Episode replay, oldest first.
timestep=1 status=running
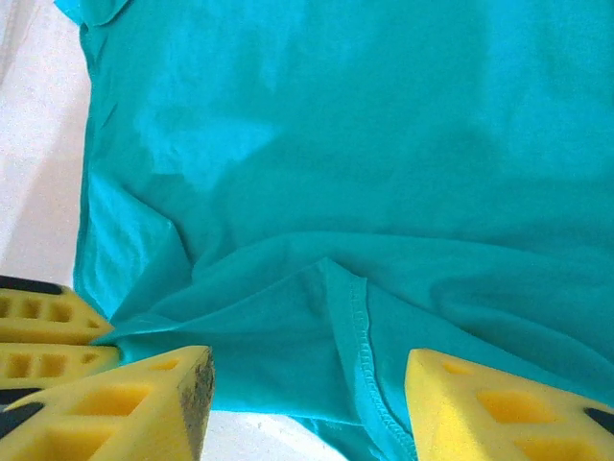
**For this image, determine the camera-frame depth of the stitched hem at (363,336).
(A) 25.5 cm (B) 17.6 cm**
(B)

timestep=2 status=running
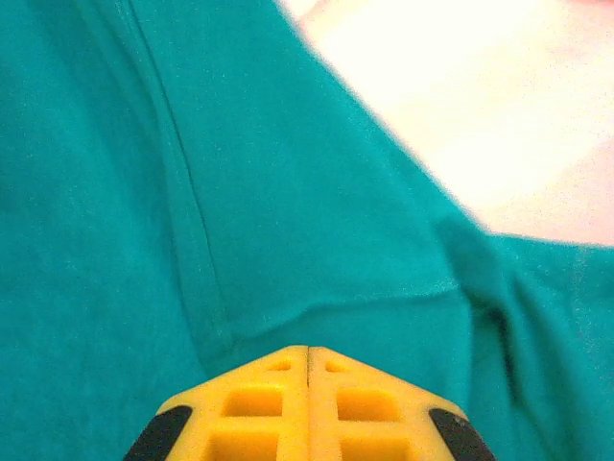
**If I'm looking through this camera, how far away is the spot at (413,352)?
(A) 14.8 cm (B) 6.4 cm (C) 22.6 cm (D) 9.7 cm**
(C)

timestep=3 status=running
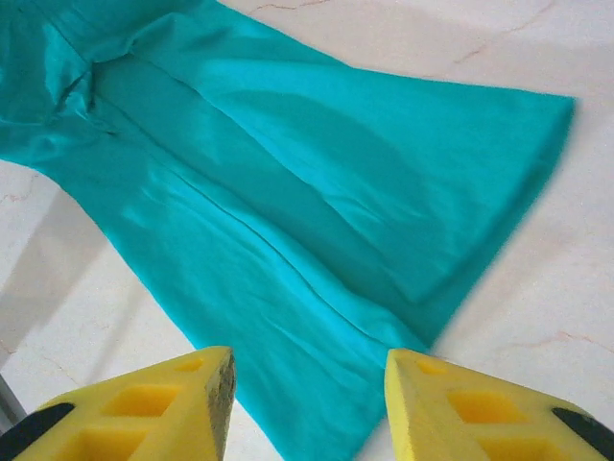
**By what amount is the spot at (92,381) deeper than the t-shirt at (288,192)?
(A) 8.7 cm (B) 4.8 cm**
(B)

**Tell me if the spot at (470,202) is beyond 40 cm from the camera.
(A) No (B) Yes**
(A)

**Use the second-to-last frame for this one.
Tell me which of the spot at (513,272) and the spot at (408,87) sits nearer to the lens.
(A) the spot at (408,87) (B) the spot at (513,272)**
(B)

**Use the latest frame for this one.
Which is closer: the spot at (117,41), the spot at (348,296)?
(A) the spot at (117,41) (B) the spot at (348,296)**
(B)

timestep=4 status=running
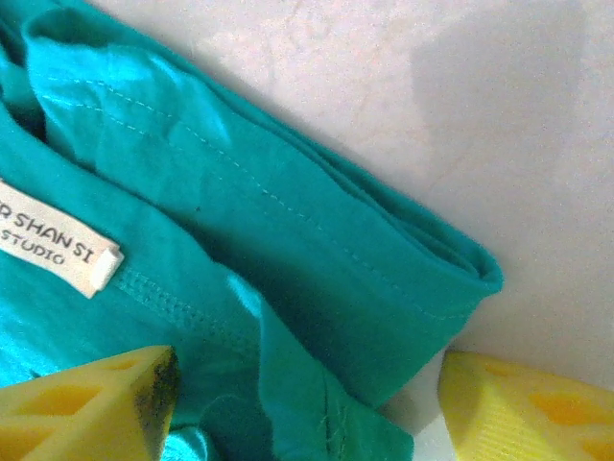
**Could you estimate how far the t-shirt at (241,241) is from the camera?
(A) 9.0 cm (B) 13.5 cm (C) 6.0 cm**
(A)

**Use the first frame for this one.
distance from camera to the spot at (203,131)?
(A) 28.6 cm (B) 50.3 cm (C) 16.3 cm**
(A)

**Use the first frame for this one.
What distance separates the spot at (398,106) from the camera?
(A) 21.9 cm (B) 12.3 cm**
(A)

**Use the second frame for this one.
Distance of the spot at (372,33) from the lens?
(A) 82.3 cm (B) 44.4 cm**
(B)

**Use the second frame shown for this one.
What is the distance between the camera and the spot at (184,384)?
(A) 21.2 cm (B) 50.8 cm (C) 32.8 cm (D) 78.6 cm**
(A)

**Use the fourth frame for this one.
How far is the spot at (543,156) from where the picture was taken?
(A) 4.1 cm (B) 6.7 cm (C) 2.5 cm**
(B)

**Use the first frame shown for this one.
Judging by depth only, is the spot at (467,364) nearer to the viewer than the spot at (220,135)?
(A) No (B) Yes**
(B)

